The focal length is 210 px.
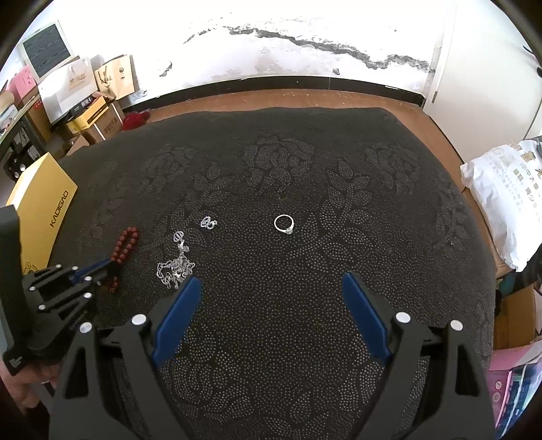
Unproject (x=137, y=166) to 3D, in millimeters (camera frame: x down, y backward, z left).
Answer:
(-89, -273, 217)

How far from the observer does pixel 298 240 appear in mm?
196

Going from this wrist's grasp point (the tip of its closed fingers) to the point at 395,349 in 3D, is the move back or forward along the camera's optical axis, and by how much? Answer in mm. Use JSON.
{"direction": "back", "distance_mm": 74}

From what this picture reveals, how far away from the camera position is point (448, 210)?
0.200 m

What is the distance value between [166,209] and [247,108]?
3.750ft

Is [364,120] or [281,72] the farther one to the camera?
[281,72]

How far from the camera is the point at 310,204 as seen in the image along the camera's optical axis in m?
0.215

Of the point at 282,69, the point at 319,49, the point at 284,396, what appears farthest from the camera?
the point at 282,69

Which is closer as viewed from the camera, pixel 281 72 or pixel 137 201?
pixel 137 201

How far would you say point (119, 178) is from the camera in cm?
26.4

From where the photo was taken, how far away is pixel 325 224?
0.203 metres

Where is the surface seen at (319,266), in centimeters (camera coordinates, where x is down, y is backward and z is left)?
(4.1, -18.1, -4.2)

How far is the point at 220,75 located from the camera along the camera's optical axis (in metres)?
1.165

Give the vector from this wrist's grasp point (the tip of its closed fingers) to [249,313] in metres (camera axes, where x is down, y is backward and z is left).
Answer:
(0.041, -0.034, 0.021)

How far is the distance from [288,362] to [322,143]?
0.262 metres

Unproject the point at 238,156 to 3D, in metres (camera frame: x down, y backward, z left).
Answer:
(-0.085, -0.260, 0.045)

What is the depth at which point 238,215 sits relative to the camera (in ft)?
0.700

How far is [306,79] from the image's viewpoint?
1.180 metres

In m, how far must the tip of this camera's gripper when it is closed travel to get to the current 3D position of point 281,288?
0.049

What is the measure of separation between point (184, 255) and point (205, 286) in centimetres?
4.1

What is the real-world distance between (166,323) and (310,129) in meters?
0.298

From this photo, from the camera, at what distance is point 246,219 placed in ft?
0.690

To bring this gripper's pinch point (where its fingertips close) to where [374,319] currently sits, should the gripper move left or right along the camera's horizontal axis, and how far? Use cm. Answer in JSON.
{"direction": "right", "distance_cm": 4.1}

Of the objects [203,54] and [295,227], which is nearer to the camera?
[295,227]

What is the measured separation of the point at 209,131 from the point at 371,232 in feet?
0.900

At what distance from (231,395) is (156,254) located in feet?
0.520

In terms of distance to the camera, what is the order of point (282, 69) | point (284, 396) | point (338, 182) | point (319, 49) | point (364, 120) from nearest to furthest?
point (284, 396) < point (338, 182) < point (364, 120) < point (319, 49) < point (282, 69)
